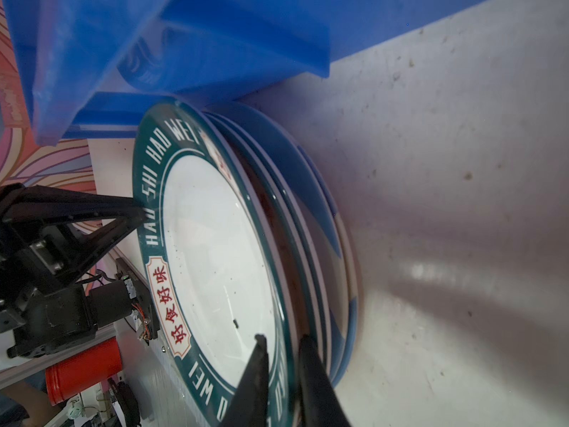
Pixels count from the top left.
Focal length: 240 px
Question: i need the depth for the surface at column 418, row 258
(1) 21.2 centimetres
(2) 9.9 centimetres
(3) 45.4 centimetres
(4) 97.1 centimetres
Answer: 2

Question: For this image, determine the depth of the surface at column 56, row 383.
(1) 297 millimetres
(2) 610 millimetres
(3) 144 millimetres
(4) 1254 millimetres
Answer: 2

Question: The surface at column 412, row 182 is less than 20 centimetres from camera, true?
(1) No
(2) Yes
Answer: 2

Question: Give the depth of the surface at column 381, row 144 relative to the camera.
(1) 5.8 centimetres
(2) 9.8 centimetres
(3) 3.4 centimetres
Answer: 2

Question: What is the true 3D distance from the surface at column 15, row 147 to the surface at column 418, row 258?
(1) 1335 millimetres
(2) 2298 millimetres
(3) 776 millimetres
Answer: 3

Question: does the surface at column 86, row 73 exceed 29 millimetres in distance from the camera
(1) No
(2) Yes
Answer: 2

